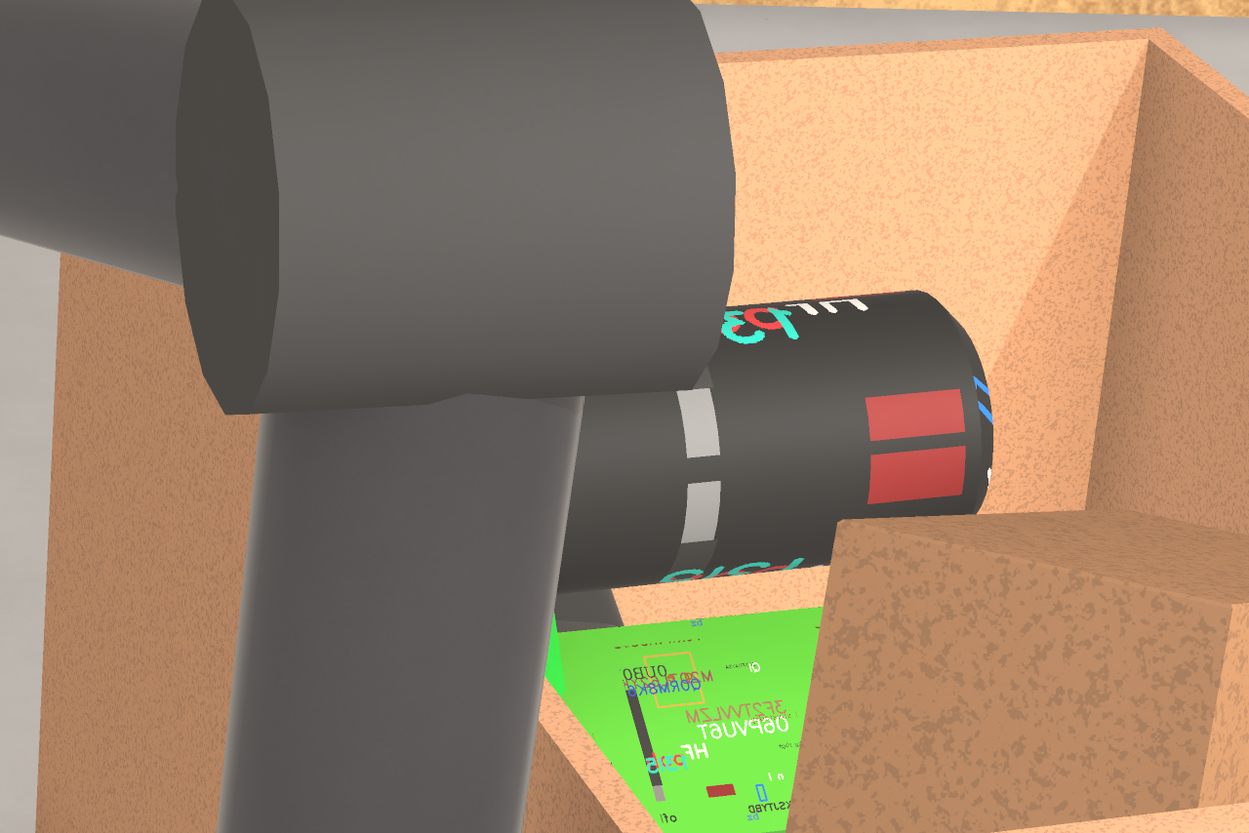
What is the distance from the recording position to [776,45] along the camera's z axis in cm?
197.4

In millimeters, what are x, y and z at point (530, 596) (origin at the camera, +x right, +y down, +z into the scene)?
(-16, 31, 887)

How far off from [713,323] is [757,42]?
113.3 cm

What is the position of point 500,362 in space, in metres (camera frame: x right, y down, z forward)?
(-0.020, -0.009, 0.843)

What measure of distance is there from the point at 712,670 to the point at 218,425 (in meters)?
0.157

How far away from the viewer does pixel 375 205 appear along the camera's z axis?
822 mm

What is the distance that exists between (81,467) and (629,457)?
161 mm

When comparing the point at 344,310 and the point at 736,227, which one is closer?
the point at 344,310

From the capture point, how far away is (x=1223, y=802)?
1.092 metres

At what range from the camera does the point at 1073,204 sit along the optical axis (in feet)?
4.521

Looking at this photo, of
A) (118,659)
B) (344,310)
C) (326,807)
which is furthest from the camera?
(118,659)

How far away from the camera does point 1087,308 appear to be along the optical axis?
1.394 metres

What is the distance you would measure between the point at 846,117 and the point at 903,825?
28.2 cm

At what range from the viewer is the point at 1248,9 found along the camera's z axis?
2.048 m

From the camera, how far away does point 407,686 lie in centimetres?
88.3

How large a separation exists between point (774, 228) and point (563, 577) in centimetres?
17.5

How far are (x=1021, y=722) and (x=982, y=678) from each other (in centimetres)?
1.3

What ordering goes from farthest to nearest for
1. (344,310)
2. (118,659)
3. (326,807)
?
(118,659) > (326,807) > (344,310)

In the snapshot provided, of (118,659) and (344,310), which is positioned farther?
(118,659)

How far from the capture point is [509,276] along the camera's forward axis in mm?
832

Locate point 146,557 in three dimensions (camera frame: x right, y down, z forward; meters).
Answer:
(-0.114, 0.034, 1.232)

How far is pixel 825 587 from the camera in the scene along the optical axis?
1.401 m
